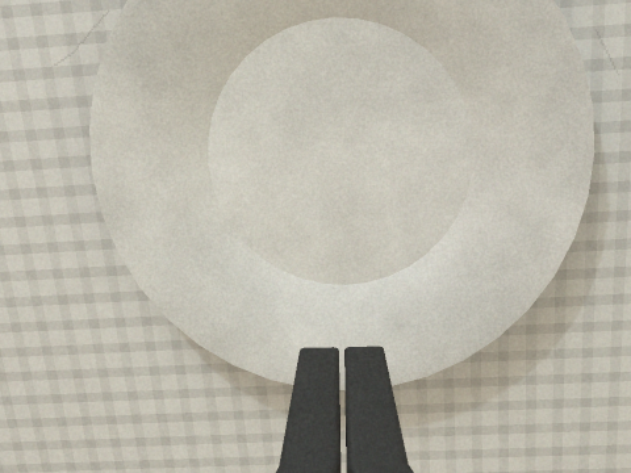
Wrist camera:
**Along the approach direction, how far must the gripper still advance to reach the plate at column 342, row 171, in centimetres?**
Looks like 9.3 centimetres.

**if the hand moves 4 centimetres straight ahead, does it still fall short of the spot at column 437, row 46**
Yes

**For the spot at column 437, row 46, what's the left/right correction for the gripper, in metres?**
0.030 metres right, roughly.

